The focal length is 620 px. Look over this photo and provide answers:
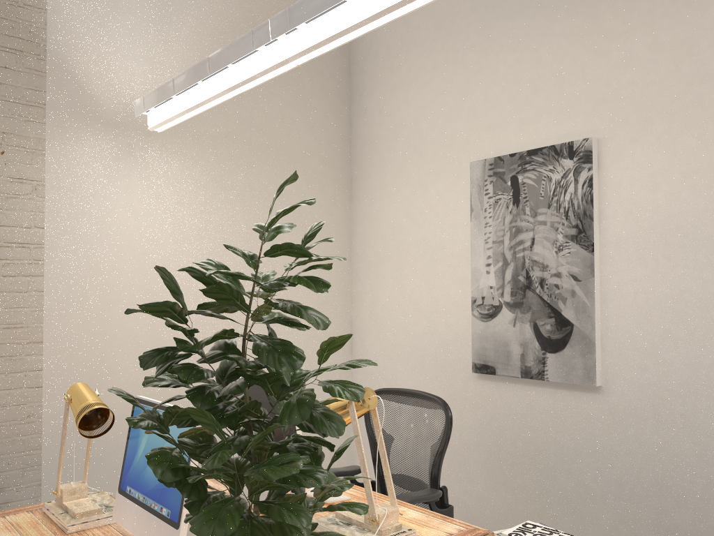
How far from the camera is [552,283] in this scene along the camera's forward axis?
3089 millimetres

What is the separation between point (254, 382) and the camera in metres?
1.13

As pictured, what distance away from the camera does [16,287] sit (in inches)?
115

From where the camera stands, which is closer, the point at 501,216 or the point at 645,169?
the point at 645,169

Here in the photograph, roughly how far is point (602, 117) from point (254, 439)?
259 centimetres

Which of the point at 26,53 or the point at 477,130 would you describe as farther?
the point at 477,130

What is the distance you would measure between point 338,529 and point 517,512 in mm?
1539

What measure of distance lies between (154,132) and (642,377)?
9.10ft

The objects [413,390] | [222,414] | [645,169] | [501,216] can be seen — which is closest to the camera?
[222,414]

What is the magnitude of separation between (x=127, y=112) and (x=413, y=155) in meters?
1.69

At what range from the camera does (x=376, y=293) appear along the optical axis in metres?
4.12

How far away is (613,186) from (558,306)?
0.62 meters

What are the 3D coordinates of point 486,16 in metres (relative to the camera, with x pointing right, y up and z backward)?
(0.73, 1.47, -3.48)

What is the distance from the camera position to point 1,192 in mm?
2891

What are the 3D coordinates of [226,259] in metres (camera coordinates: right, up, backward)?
(-0.77, 0.10, -3.67)

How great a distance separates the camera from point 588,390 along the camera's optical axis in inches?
118

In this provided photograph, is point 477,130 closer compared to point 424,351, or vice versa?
point 477,130

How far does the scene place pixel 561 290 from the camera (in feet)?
10.0

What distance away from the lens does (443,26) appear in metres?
3.72

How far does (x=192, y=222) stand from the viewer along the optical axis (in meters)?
3.53

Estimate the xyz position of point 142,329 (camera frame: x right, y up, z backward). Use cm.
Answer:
(-115, -28, -332)

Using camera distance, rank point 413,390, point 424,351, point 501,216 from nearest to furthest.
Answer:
1. point 413,390
2. point 501,216
3. point 424,351

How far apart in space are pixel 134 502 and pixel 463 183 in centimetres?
244
